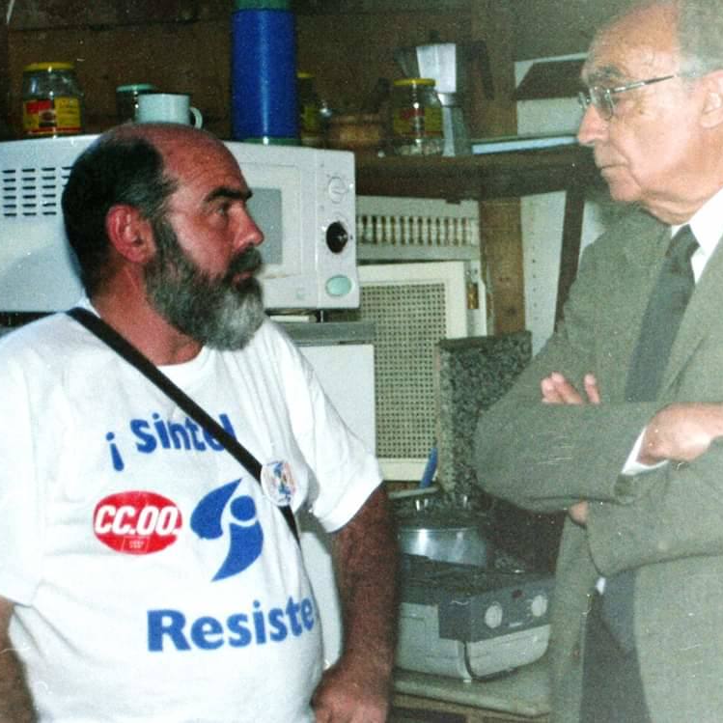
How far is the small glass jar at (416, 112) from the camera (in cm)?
262.1
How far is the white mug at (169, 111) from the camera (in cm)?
227.0
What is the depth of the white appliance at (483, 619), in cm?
229.7
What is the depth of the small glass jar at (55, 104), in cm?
222.3
